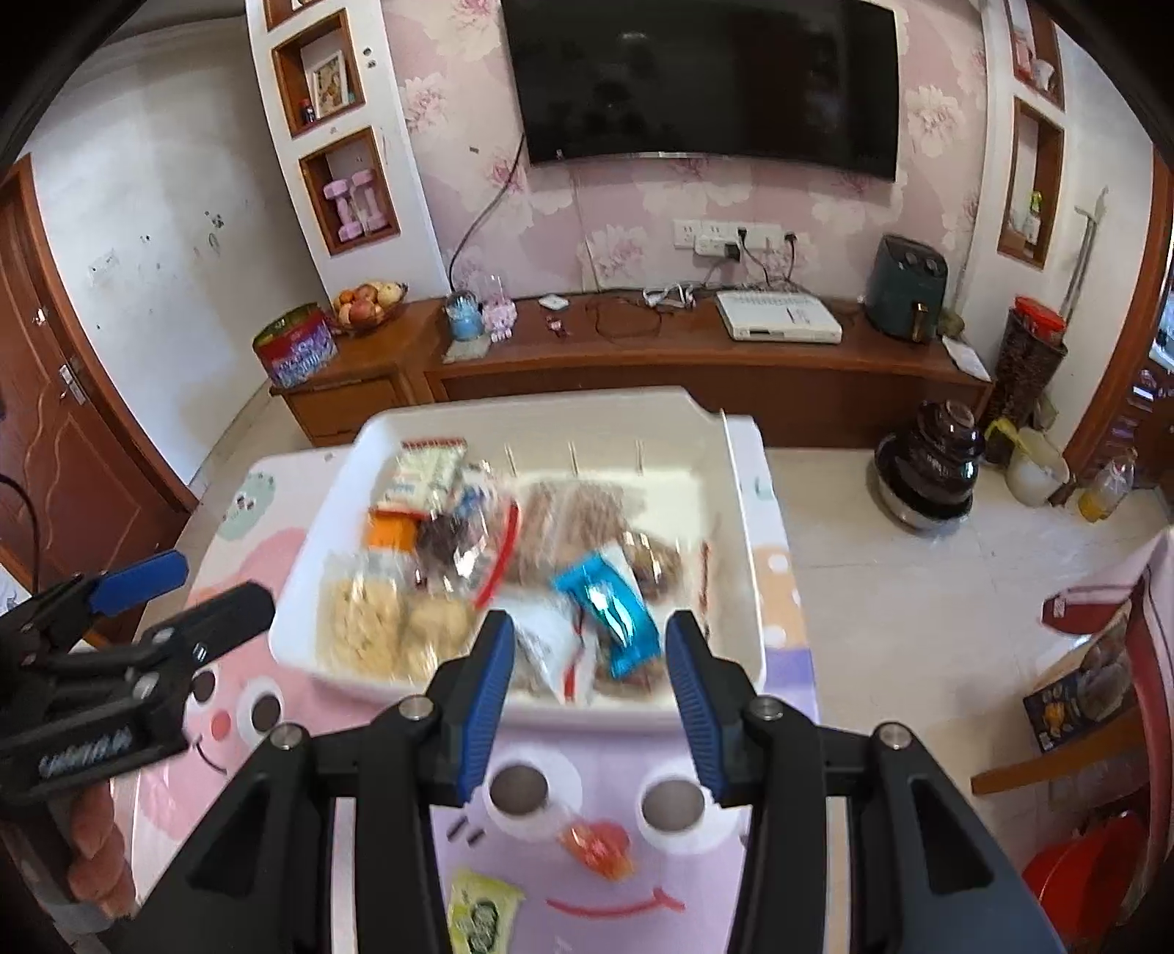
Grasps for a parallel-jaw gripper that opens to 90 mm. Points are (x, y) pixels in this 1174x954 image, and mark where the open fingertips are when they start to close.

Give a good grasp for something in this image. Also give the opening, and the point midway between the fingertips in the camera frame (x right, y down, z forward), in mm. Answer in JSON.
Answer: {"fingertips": [[577, 875], [623, 827]], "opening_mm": 44, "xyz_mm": [7, 214, 217]}

